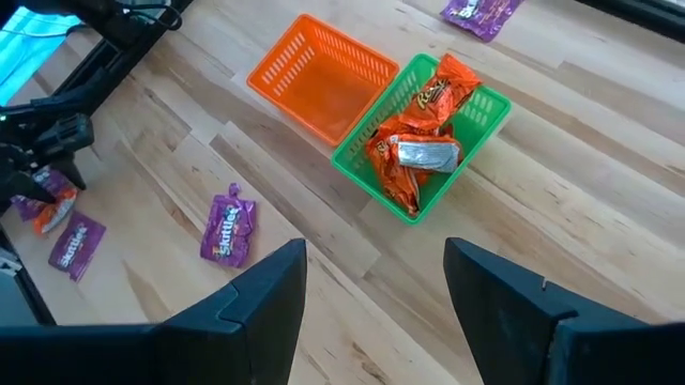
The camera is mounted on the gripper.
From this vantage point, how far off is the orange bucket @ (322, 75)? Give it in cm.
45.5

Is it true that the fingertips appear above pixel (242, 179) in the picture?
no

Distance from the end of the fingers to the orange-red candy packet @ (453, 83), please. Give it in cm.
27.9

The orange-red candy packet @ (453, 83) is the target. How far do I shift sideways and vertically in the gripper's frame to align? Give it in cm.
right: 8.9, then up: 3.7

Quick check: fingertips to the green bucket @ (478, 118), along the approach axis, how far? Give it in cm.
28.4

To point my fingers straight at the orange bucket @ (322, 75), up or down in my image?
up

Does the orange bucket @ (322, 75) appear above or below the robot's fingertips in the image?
above

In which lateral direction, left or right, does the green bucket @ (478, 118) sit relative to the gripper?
right

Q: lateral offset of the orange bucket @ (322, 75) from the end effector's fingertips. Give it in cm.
left: 4.8

